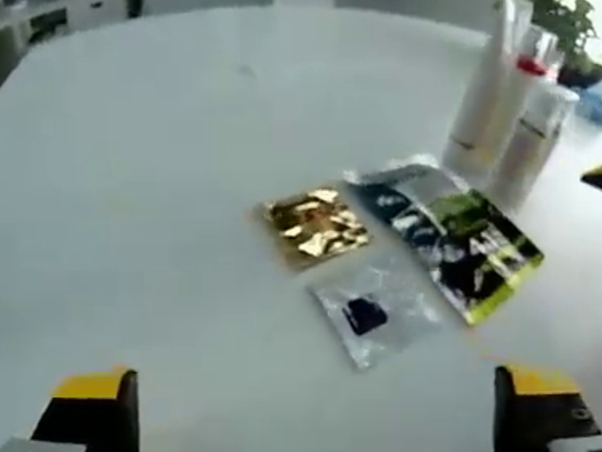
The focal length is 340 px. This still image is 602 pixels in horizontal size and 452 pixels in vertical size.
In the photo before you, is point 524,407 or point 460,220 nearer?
point 524,407

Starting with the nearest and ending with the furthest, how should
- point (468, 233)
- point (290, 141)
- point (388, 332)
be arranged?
1. point (388, 332)
2. point (468, 233)
3. point (290, 141)

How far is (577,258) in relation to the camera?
24.7 cm

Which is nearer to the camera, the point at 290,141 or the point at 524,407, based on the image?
the point at 524,407

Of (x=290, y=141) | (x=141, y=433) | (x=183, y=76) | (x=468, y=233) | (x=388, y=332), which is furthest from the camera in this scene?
(x=183, y=76)

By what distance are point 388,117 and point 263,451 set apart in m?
0.36

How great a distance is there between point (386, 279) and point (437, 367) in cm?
6.7

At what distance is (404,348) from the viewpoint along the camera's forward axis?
180 mm

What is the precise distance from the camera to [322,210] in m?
0.25

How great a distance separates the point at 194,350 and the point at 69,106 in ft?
1.24

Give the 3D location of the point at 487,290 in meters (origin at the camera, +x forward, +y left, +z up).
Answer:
(0.211, -0.131, -0.046)

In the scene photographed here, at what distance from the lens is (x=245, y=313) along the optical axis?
0.616ft

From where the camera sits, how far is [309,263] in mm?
217

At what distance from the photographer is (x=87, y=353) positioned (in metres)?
0.15

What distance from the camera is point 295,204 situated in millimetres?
255

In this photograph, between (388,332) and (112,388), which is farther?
(388,332)

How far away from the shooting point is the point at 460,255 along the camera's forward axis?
9.06 inches

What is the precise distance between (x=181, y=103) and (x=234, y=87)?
2.95 inches

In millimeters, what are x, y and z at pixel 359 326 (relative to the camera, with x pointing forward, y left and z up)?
(188, -34, -58)

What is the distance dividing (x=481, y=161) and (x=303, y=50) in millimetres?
387

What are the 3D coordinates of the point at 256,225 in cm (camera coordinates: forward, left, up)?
(23.7, 3.1, 0.1)

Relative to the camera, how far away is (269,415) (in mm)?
148

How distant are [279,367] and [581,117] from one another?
93.3 cm
